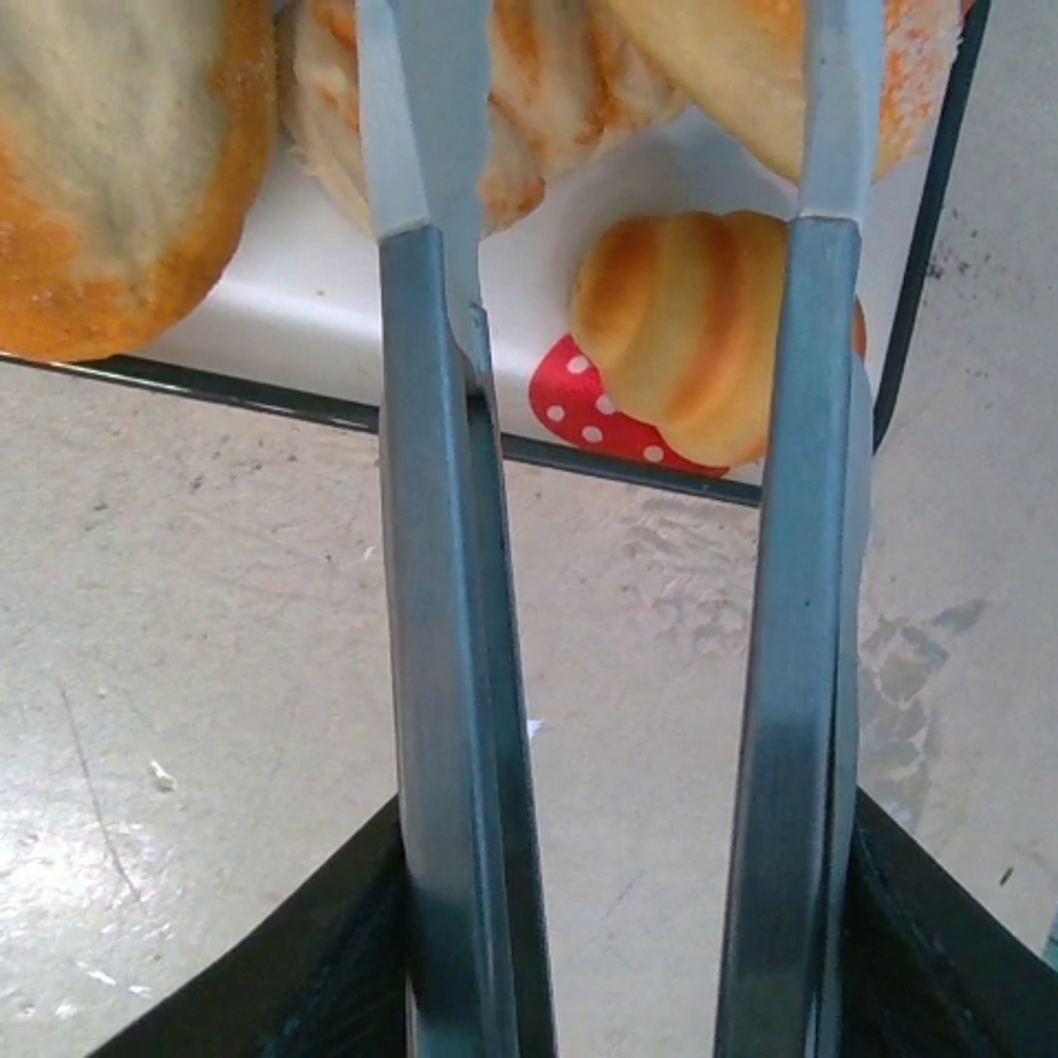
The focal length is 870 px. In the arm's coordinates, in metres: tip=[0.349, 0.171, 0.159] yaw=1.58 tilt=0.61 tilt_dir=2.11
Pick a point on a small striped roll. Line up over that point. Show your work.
Small striped roll: pixel (704, 331)
Where the gripper would land: (628, 818)
Offset right in the image: about 0.086 m
Offset up in the image: about 0.056 m
Image right, in the arm's axes = (cos(yaw), sin(yaw)) = (cos(1.58), sin(1.58)) = (-0.009, 1.000)
Image up, in the arm's axes = (-sin(yaw), cos(yaw)) = (-1.000, -0.009)
Move = offset right * image right + offset up * image up = 0.086 * (-0.009, 1.000) + 0.056 * (-1.000, -0.009) = (-0.057, 0.085) m
Goal = tip + move = (0.349, 0.171) + (-0.057, 0.085) = (0.292, 0.256) m
Length of the move = sqrt((-0.057)^2 + 0.085^2) = 0.102 m
Lined up to begin with (within 0.02 m)? 0.102 >= 0.02, so no
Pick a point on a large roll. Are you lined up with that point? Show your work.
Large roll: pixel (87, 155)
Where the gripper would land: (628, 818)
Offset right in the image: about -0.044 m
Offset up in the image: about 0.083 m
Image right, in the arm's axes = (cos(yaw), sin(yaw)) = (cos(1.58), sin(1.58)) = (-0.009, 1.000)
Image up, in the arm's axes = (-sin(yaw), cos(yaw)) = (-1.000, -0.009)
Move = offset right * image right + offset up * image up = -0.044 * (-0.009, 1.000) + 0.083 * (-1.000, -0.009) = (-0.083, -0.045) m
Goal = tip + move = (0.349, 0.171) + (-0.083, -0.045) = (0.266, 0.126) m
Length of the move = sqrt((-0.083)^2 + (-0.045)^2) = 0.094 m
Lined up (within 0.02 m)? 0.094 >= 0.02, so no
